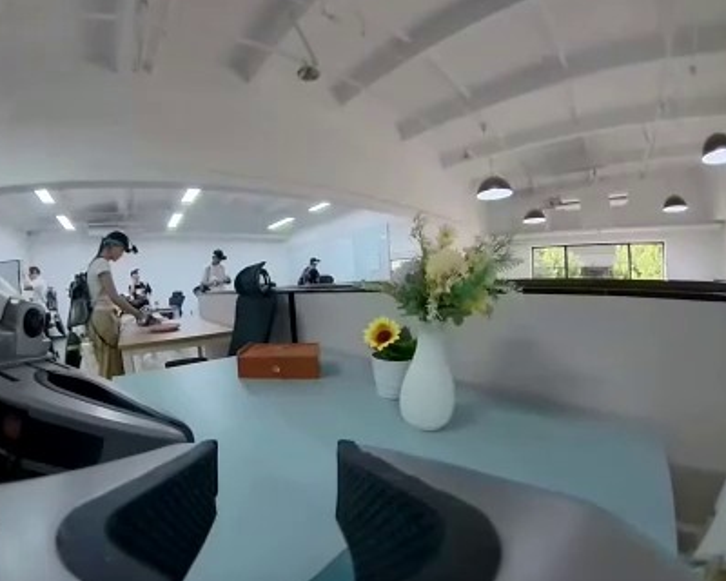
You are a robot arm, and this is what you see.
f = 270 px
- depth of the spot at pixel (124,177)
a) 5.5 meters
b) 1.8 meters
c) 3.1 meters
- b
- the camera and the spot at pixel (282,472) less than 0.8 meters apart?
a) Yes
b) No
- a
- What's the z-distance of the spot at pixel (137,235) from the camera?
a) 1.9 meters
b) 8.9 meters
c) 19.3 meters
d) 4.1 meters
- d
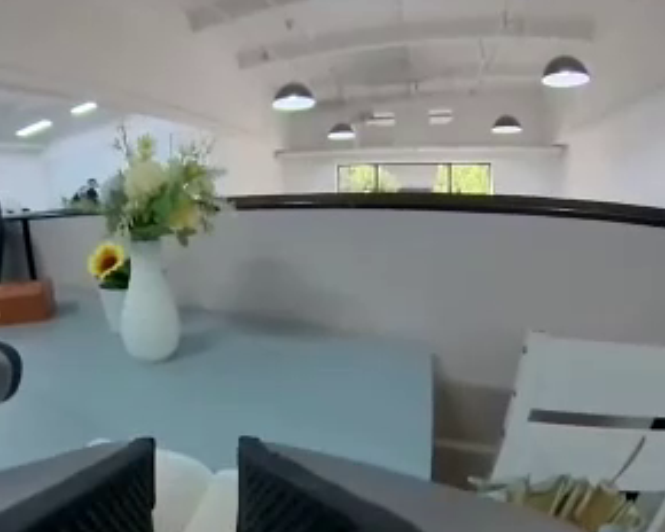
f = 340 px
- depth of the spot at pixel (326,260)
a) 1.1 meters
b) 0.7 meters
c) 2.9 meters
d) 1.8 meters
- b
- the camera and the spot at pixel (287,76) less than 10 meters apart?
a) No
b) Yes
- b
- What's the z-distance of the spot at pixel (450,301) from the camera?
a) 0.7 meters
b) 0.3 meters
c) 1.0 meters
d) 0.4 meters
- a
